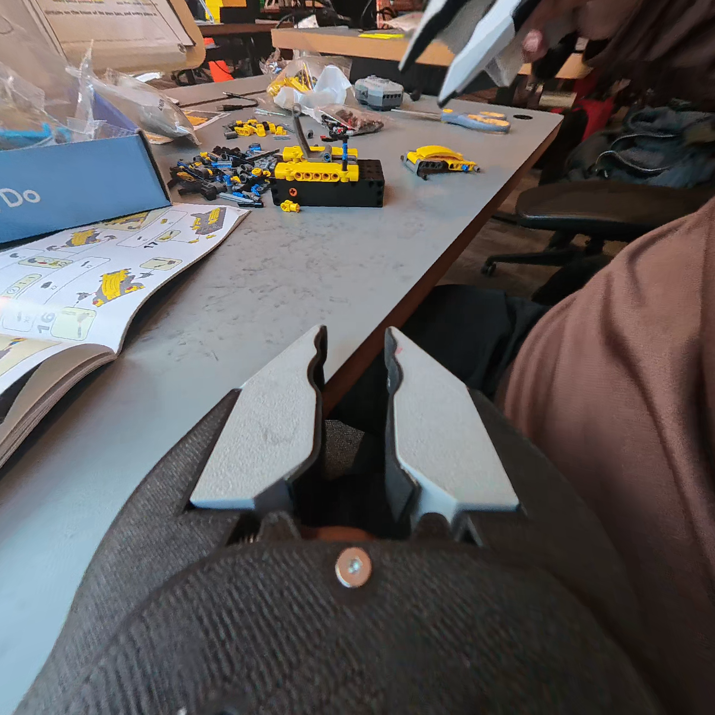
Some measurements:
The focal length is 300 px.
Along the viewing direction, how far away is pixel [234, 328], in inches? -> The range from the camera to pixel [234, 328] is 7.0 inches.
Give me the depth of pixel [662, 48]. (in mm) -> Pixel [662, 48] lies at roughly 257 millimeters from the camera.
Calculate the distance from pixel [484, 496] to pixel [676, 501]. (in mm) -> A straight line from pixel [484, 496] to pixel [676, 501] would be 93 millimeters long.
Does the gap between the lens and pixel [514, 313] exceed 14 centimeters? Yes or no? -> yes
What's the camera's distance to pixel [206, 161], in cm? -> From where the picture was taken, pixel [206, 161] is about 34.2 centimeters away.
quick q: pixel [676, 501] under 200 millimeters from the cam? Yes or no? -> yes
